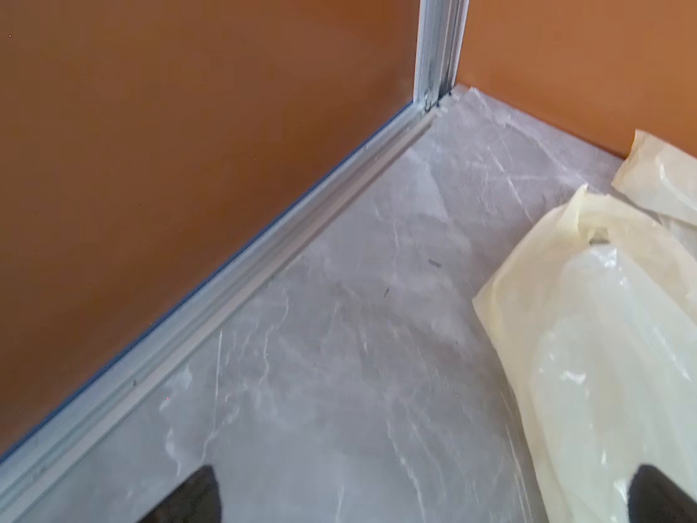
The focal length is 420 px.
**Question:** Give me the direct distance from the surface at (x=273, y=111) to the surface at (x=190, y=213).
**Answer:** 98 millimeters.

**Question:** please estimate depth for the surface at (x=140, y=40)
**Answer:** 254 millimeters.

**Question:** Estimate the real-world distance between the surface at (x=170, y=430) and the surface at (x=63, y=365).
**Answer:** 84 millimeters.

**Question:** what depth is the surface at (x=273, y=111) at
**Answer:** 355 millimeters.

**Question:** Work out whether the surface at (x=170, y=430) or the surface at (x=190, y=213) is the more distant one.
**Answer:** The surface at (x=190, y=213).

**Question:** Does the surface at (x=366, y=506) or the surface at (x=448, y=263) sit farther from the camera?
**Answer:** The surface at (x=448, y=263).

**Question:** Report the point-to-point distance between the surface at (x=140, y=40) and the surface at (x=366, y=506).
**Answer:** 277 millimeters.

